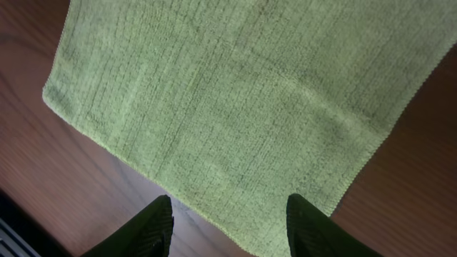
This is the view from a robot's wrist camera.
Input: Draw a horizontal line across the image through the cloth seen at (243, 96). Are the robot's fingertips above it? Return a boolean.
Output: False
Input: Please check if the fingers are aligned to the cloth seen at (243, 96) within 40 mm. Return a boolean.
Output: True
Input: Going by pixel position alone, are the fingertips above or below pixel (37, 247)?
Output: Above
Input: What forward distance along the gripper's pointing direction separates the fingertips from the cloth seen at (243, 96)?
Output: Roughly 116 mm
